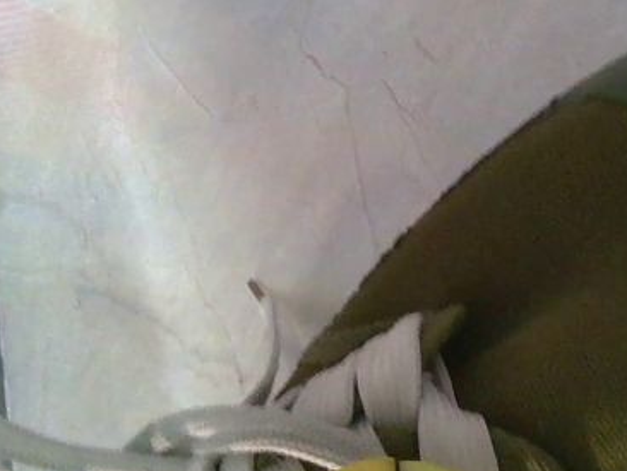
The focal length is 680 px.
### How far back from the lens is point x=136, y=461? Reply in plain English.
Roughly 4.5 inches from the viewpoint.

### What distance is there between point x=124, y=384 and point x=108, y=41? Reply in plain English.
About 7.0 inches, straight-line.

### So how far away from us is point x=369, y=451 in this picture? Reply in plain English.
Close to 3.9 inches.

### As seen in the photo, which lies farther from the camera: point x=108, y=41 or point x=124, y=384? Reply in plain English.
It's point x=108, y=41.

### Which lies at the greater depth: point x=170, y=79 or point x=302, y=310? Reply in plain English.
Point x=170, y=79, I'd say.

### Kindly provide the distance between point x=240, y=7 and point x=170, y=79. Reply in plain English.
Best guess: 1.9 inches.

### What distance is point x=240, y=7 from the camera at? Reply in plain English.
Around 11.0 inches.

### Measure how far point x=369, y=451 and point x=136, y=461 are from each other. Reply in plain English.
Around 1.6 inches.

